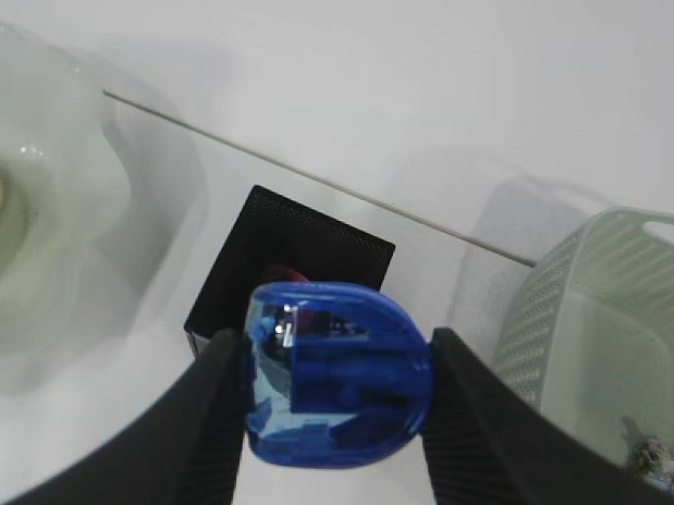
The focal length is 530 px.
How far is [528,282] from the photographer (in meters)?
0.34

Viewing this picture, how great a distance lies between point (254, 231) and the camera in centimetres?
24.2

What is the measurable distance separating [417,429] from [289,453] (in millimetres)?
26

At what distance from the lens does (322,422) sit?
0.11m

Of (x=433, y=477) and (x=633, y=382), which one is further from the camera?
(x=633, y=382)

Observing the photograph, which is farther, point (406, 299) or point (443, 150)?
point (443, 150)

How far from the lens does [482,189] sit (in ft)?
1.29

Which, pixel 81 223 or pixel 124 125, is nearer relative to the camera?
pixel 81 223

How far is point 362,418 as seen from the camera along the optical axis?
10.9cm

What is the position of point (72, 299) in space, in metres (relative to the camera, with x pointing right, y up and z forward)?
(-0.131, -0.023, 0.267)

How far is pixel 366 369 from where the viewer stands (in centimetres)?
11.0

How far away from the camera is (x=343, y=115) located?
0.39m

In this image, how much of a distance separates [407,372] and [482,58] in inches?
15.27

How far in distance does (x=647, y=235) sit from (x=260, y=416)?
0.957 ft

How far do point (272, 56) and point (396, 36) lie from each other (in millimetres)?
104

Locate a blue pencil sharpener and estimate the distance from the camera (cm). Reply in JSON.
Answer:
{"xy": [337, 372], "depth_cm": 10.9}

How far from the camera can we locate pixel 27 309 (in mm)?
306

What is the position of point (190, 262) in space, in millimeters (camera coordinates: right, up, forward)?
(-92, -6, 337)
